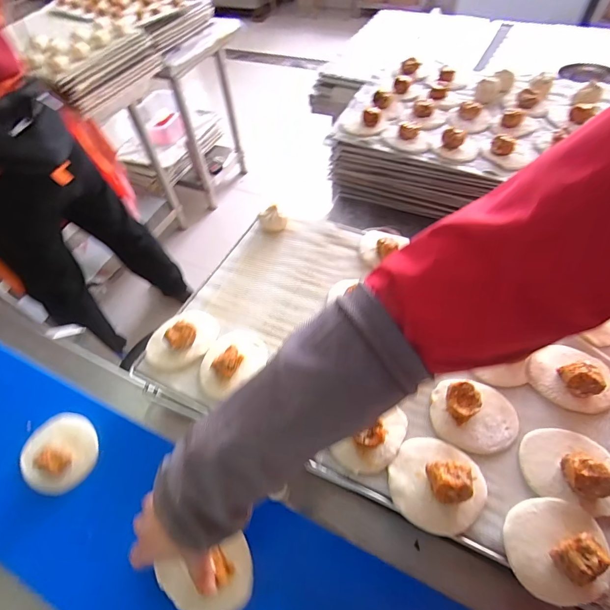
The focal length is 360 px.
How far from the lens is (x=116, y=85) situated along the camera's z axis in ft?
4.116

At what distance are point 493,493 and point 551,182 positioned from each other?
34.1cm

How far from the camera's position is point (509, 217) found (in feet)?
0.699

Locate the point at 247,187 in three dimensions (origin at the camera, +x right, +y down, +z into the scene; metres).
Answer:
(-0.355, -0.721, 2.219)

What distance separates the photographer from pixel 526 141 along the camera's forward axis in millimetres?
705

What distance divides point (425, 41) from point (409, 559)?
60.38 inches

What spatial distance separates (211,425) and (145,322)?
139.5 cm

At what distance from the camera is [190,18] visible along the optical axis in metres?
1.512

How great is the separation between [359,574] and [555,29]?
5.089 feet

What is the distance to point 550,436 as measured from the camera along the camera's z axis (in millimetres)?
417

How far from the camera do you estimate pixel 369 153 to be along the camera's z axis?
2.515 ft

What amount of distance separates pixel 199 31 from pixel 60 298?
4.194ft

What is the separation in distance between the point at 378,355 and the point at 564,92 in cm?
90.7

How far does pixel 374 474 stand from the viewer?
40.7 cm

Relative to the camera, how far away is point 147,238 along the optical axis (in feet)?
4.480

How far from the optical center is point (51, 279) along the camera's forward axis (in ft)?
3.494

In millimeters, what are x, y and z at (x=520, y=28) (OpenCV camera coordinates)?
(687, -881, 1149)

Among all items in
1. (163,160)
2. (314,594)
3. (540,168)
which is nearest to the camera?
(540,168)

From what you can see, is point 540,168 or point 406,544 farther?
point 406,544

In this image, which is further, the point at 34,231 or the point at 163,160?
the point at 163,160

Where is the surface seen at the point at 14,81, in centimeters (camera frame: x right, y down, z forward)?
(-63.2, -48.7, 78.5)

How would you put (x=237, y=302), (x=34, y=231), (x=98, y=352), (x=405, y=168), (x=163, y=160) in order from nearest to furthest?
(x=237, y=302), (x=405, y=168), (x=34, y=231), (x=98, y=352), (x=163, y=160)

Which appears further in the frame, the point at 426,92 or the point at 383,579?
the point at 426,92
